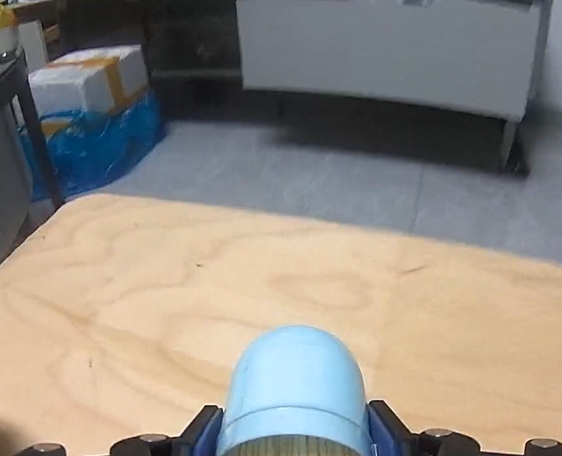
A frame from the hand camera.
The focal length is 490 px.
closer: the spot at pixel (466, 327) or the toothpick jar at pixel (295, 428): toothpick jar at pixel (295, 428)
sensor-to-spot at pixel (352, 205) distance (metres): 0.944
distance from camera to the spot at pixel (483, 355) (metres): 0.183
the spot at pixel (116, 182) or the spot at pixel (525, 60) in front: spot at pixel (525, 60)
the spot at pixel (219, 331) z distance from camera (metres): 0.202
